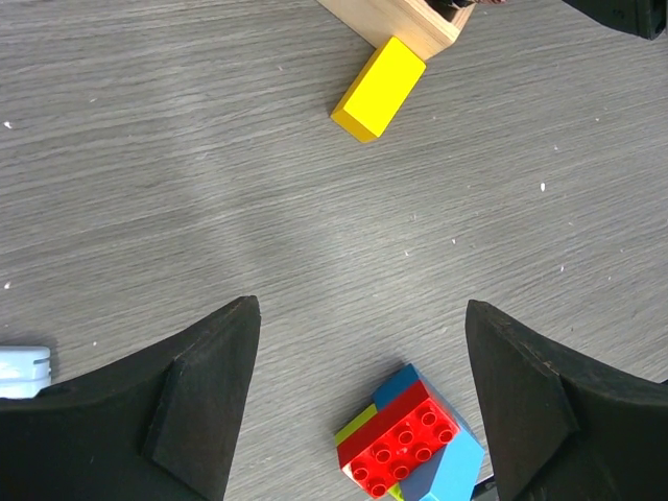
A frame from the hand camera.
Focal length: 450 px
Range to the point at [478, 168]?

About 28.8 cm.

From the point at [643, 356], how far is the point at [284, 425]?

About 29.7 cm.

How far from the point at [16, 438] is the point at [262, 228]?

About 20.2 cm.

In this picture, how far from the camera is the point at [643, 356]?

About 35.0 cm.

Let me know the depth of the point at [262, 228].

About 25.0 cm.

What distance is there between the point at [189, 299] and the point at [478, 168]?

About 19.3 cm.

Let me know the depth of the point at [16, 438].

About 5.1 cm.

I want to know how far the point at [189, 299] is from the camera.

About 24.2 cm.

